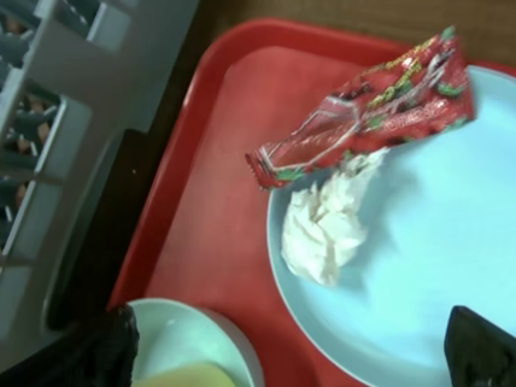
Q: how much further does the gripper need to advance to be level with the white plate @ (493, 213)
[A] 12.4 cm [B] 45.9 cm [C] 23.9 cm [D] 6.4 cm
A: A
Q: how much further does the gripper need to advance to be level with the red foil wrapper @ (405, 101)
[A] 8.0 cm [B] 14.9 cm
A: B
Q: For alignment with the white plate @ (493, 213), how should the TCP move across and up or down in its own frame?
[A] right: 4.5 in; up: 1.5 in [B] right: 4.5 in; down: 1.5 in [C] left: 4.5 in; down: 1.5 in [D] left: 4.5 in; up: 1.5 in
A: B
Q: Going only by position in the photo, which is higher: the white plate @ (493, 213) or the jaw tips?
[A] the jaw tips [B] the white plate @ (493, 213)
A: B
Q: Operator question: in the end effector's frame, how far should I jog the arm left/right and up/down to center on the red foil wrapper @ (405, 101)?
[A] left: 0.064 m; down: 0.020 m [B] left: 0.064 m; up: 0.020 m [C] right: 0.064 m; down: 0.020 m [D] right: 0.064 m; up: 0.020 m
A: D
